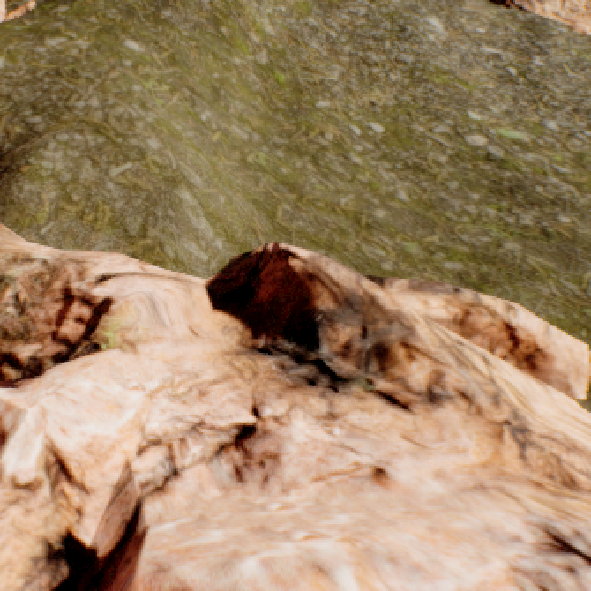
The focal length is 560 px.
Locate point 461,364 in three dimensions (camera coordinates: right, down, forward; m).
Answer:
(4.01, 1.65, 15.27)

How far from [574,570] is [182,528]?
206 inches

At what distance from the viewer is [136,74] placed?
2541 cm

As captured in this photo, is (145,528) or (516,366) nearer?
(145,528)

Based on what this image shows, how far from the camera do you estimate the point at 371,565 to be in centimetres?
730

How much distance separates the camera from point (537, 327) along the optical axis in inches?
747

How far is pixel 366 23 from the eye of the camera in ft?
144

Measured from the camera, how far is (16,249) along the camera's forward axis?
1576cm

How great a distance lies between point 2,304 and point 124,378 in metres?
4.87

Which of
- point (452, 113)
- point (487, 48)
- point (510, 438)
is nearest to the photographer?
point (510, 438)

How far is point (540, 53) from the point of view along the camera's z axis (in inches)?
1824

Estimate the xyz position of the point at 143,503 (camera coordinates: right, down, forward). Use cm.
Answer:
(-260, 346, 956)

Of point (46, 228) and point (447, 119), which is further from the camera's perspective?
point (447, 119)

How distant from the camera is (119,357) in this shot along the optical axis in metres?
13.0

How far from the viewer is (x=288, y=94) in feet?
109

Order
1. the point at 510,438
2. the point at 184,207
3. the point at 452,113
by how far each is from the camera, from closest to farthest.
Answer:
the point at 510,438 → the point at 184,207 → the point at 452,113

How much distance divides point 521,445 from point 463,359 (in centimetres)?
291

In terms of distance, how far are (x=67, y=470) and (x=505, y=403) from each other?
991 cm

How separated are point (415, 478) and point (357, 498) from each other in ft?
3.73

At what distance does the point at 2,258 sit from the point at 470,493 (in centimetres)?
1294

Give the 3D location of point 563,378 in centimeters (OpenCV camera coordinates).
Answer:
(792, 239, 1903)

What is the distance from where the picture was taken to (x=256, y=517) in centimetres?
943
